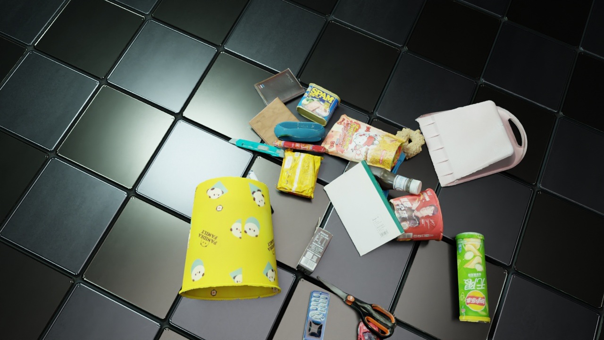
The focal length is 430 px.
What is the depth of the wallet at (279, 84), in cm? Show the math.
Edges: (261, 99), (298, 81)
True span ≈ 12.0 cm
Apparent span = sqrt((298 - 261)^2 + (99 - 81)^2) = 41 px
Distance = focal length * true span / apparent span = 430 * 12.0 / 41 = 125.9 cm
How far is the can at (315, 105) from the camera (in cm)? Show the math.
Edges: (302, 96), (333, 113)
True span ≈ 9.9 cm
Apparent span = sqrt((333 - 302)^2 + (113 - 96)^2) = 35 px
Distance = focal length * true span / apparent span = 430 * 9.9 / 35 = 121.6 cm
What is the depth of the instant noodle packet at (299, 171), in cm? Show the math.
Edges: (304, 152), (294, 194)
True span ≈ 11.8 cm
Apparent span = sqrt((304 - 294)^2 + (194 - 152)^2) = 43 px
Distance = focal length * true span / apparent span = 430 * 11.8 / 43 = 118.0 cm
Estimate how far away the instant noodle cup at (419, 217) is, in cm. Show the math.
Edges: (395, 214), (442, 214)
True span ≈ 12.0 cm
Apparent span = 442 - 395 = 47 px
Distance = focal length * true span / apparent span = 430 * 12.0 / 47 = 109.8 cm
